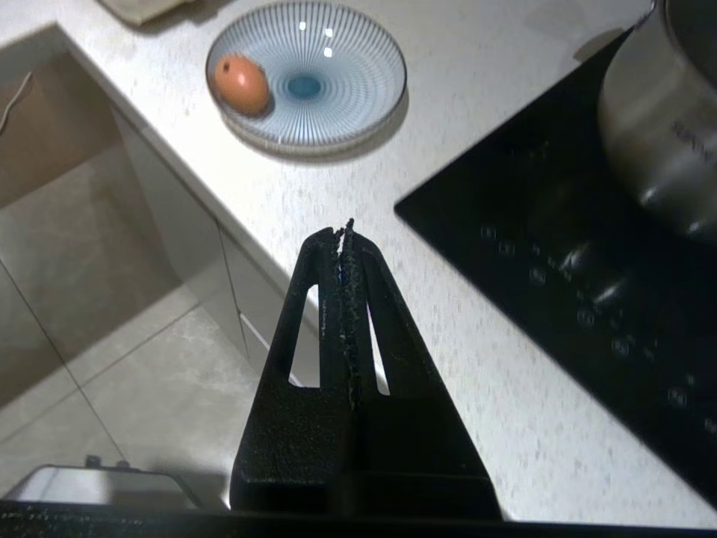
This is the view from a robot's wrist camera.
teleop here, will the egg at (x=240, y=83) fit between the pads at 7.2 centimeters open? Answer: yes
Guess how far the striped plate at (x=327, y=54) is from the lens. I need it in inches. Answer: 18 inches
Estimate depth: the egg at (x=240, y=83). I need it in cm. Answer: 41 centimeters
